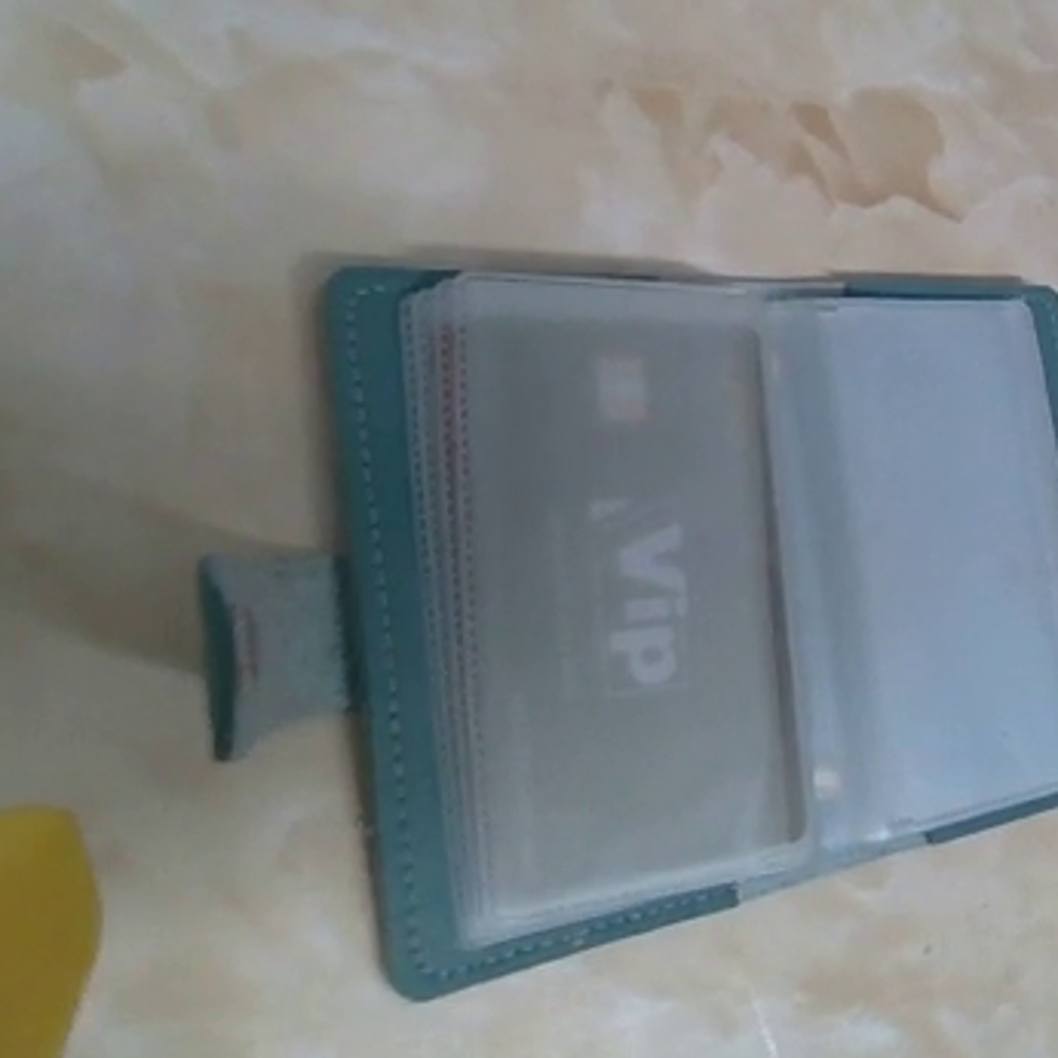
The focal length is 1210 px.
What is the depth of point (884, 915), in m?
0.212
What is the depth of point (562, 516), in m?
0.181
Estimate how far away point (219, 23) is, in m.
0.177
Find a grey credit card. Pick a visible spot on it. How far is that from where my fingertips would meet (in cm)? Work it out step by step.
Where the fingertips would meet: at (667, 880), depth ≈ 9.4 cm
Grey credit card: at (627, 703), depth ≈ 18.2 cm
Ahead = object depth - fingertip depth = 18.2 - 9.4 = 8.8 cm
Right of the fingertips ≈ -0.5 cm
Down from the fingertips ≈ 0.5 cm
Straight-line distance = sqrt(ahead^2 + right^2 + down^2) = sqrt(8.8^2 + (-0.5)^2 + 0.5^2) = 8.8 cm
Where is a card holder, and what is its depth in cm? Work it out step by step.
Position in the image: (728, 590)
Opposite edges: (686, 284), (764, 889)
Size in pixels = sqrt((764 - 686)^2 + (889 - 284)^2) = 610 px
Real size ≈ 9.8 cm
Depth = focal length * real size / size in pixels = 1210 * 9.8 / 610 = 19.4 cm
